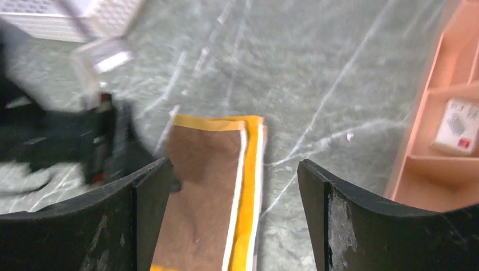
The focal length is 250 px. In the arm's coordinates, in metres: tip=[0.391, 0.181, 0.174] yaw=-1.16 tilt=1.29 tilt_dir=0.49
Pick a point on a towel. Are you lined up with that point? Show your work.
Towel: at (215, 147)
Spot straight below the gripper: (275, 203)
Offset right in the picture ≈ -0.073 m
Offset up in the picture ≈ 0.071 m
Picture right, in the arm's axes = (cos(yaw), sin(yaw)) = (cos(-1.16), sin(-1.16)) = (0.399, -0.917)
Picture up, in the arm's axes = (-sin(yaw), cos(yaw)) = (0.917, 0.399)
Move = offset right × picture right + offset up × picture up = -0.073 × (0.399, -0.917) + 0.071 × (0.917, 0.399) = (0.036, 0.095) m
New position = tip + move = (0.391, 0.181) + (0.036, 0.095) = (0.427, 0.276) m
Distance to move = √(0.036² + 0.095²) = 0.102 m
Lined up (within 0.02 m)? 0.102 ≥ 0.02, so no
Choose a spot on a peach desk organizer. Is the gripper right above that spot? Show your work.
Peach desk organizer: at (433, 184)
Spot straight below the gripper: (275, 203)
Offset right in the picture ≈ 0.172 m
Offset up in the picture ≈ 0.012 m
Picture right, in the arm's axes = (cos(yaw), sin(yaw)) = (cos(-1.16), sin(-1.16)) = (0.399, -0.917)
Picture up, in the arm's axes = (-sin(yaw), cos(yaw)) = (0.917, 0.399)
Move = offset right × picture right + offset up × picture up = 0.172 × (0.399, -0.917) + 0.012 × (0.917, 0.399) = (0.080, -0.153) m
New position = tip + move = (0.391, 0.181) + (0.080, -0.153) = (0.471, 0.028) m
Distance to move = √(0.080² + (-0.153)²) = 0.173 m
Lined up (within 0.02 m)? 0.173 ≥ 0.02, so no
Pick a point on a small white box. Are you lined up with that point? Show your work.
Small white box: at (456, 138)
Spot straight below the gripper: (275, 203)
Offset right in the picture ≈ 0.188 m
Offset up in the picture ≈ 0.050 m
Picture right, in the arm's axes = (cos(yaw), sin(yaw)) = (cos(-1.16), sin(-1.16)) = (0.399, -0.917)
Picture up, in the arm's axes = (-sin(yaw), cos(yaw)) = (0.917, 0.399)
Move = offset right × picture right + offset up × picture up = 0.188 × (0.399, -0.917) + 0.050 × (0.917, 0.399) = (0.121, -0.152) m
New position = tip + move = (0.391, 0.181) + (0.121, -0.152) = (0.512, 0.029) m
Distance to move = √(0.121² + (-0.152)²) = 0.194 m
Lined up (within 0.02 m)? 0.194 ≥ 0.02, so no
